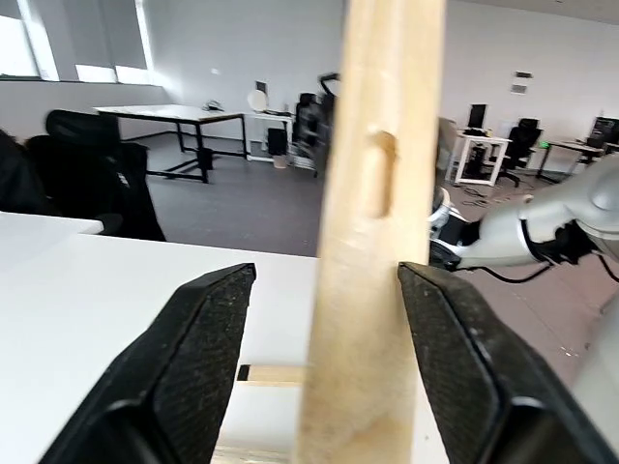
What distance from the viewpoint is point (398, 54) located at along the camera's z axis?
100mm

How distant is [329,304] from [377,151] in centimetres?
5.6

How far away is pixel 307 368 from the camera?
0.325 ft

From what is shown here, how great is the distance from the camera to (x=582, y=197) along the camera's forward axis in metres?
0.281

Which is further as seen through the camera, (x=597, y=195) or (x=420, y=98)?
(x=597, y=195)

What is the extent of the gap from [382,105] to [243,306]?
83 mm

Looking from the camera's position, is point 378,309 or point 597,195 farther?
point 597,195

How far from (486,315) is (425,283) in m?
0.018

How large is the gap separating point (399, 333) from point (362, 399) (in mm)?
24

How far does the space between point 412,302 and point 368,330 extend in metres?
0.020

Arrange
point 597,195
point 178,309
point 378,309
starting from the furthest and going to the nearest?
1. point 597,195
2. point 378,309
3. point 178,309

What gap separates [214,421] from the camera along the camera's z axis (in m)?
0.069

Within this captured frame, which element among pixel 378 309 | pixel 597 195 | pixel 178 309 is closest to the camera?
pixel 178 309

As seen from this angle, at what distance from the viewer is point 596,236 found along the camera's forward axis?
0.275 m

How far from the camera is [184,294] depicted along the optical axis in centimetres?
7.1

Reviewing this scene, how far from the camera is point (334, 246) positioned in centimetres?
10.0

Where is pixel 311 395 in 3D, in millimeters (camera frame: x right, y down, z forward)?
(-2, 48, 96)

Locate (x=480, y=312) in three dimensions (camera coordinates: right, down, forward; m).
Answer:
(0.034, 0.013, 0.062)

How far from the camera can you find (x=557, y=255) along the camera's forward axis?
32.0 centimetres

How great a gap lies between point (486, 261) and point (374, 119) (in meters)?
0.331

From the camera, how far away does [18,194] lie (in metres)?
0.835

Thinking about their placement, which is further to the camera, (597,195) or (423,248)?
(597,195)

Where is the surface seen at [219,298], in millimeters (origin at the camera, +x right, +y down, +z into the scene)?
(-25, 12, 74)
